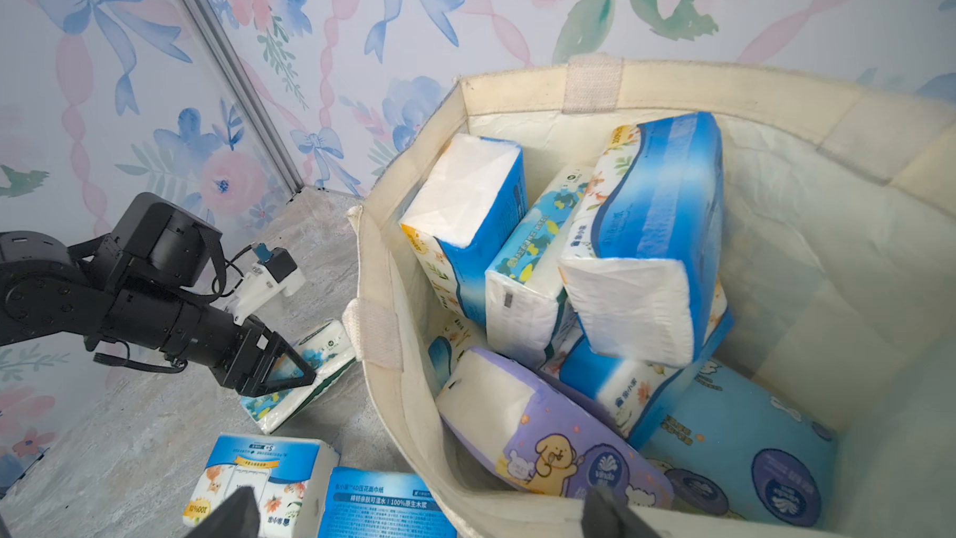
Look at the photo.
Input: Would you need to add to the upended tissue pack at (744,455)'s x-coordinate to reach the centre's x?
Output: no
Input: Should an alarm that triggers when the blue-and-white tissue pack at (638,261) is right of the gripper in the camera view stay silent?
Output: no
